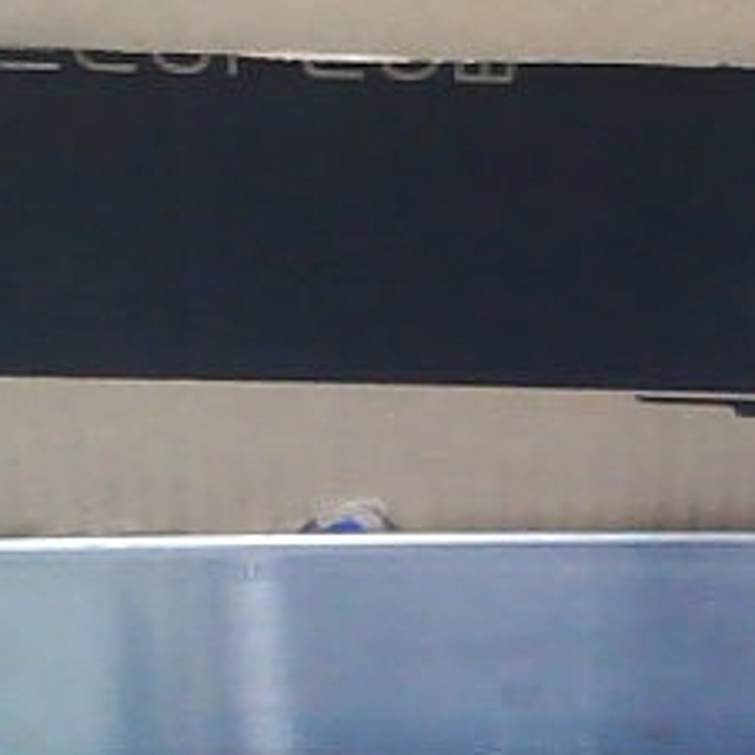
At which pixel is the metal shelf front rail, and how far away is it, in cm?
(88, 679), 33.7 cm
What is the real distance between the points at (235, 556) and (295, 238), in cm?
7.3
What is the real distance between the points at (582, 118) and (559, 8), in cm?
3.1
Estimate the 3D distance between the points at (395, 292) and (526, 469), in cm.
4.7
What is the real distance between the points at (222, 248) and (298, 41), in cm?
5.3
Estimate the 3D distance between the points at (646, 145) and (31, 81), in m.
0.10
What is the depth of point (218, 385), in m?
0.30
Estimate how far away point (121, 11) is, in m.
0.24
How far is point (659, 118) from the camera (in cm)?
27.3
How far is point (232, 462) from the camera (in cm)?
31.0
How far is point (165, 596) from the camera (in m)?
0.32
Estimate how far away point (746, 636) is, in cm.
32.7
